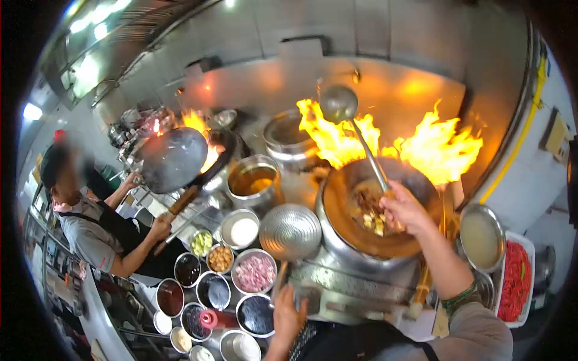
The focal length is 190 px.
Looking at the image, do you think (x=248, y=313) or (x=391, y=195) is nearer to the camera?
(x=391, y=195)

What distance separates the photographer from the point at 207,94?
5.308 feet

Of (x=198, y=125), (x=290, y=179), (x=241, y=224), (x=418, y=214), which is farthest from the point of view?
(x=198, y=125)

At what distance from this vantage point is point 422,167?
0.673m

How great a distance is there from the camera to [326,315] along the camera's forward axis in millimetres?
514

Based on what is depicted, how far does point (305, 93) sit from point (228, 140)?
139.9cm

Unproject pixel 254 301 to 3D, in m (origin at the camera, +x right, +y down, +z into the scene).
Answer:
(-0.161, 0.415, 0.534)

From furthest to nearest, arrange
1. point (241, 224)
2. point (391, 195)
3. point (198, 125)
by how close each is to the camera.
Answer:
point (198, 125) > point (241, 224) > point (391, 195)

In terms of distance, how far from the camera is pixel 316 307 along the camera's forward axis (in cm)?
53.6

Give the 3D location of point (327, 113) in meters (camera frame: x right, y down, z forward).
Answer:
(0.098, -0.251, 0.639)

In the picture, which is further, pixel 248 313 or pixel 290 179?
pixel 290 179

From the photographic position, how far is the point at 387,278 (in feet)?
1.930

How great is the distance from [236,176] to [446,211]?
1.004 m

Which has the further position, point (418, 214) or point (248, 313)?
point (248, 313)

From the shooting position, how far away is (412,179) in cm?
65.5

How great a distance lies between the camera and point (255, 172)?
0.828m

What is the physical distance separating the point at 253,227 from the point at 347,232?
1.205ft

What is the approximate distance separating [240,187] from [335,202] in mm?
431

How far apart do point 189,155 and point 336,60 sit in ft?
6.454

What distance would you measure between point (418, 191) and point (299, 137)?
2.549 feet

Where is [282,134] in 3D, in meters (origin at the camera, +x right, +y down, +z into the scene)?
(-0.113, -0.303, 1.127)

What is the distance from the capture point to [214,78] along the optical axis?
154.4 cm

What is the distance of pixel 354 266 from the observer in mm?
647
